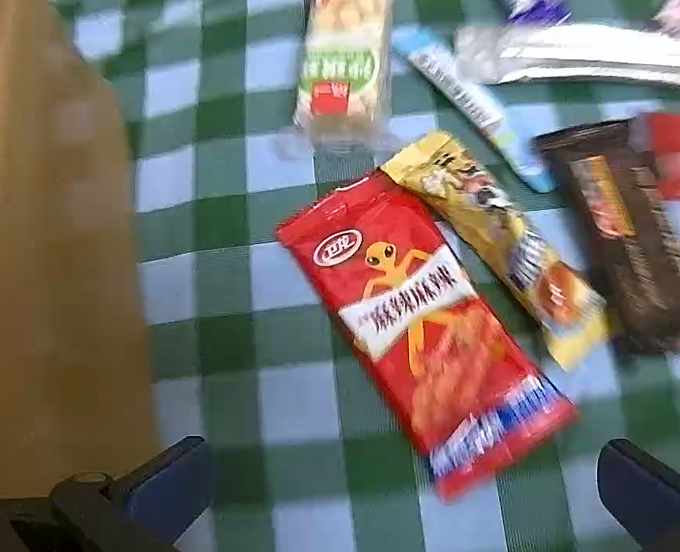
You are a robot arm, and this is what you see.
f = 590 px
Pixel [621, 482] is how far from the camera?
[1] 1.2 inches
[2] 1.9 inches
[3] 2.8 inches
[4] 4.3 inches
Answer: 4
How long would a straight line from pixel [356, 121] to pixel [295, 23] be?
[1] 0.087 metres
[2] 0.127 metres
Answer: 1
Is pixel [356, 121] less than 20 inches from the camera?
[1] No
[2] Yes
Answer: 2
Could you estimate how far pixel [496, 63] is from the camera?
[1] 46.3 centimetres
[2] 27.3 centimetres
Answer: 2
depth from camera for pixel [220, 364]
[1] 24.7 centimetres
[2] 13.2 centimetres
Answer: 1
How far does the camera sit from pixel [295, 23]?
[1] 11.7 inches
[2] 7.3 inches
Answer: 1
